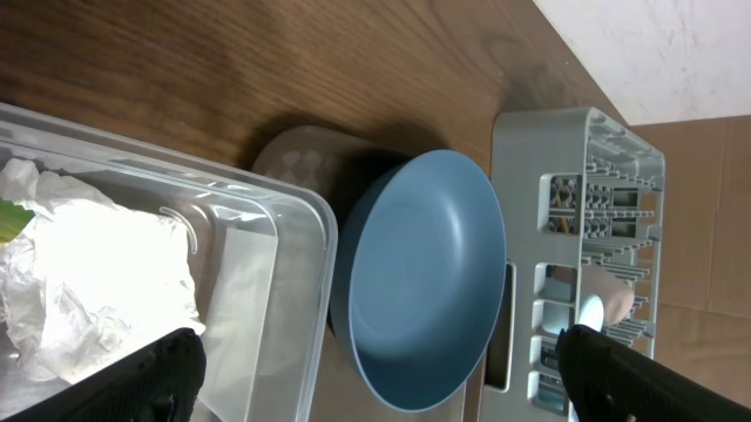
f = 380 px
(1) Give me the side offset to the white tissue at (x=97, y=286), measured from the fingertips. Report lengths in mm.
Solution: Roughly 117mm left.
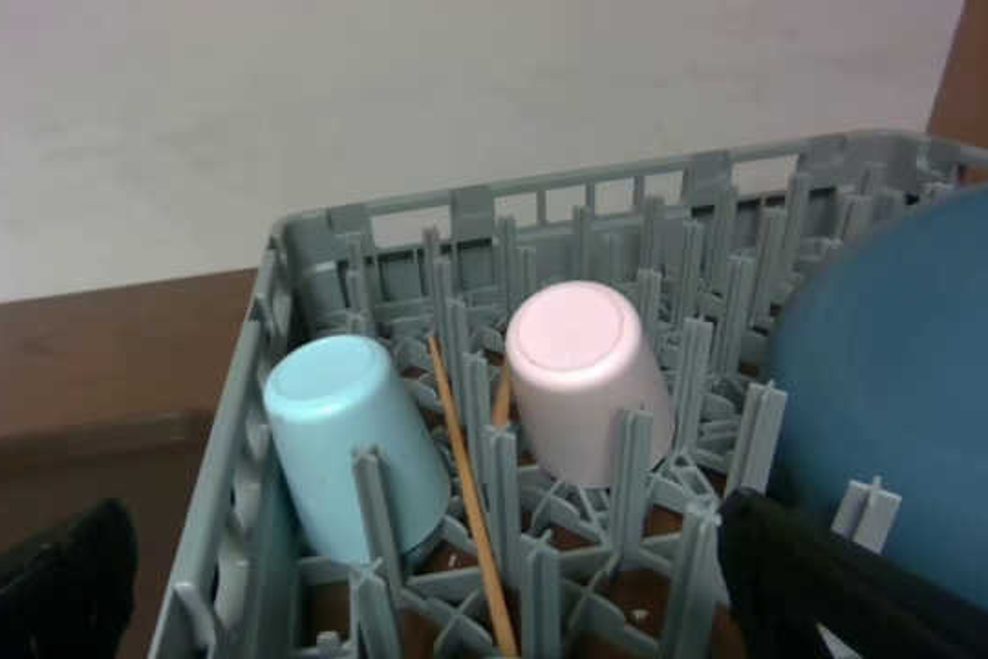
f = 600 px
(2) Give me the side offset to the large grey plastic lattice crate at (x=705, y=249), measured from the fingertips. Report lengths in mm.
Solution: Roughly 227mm right.
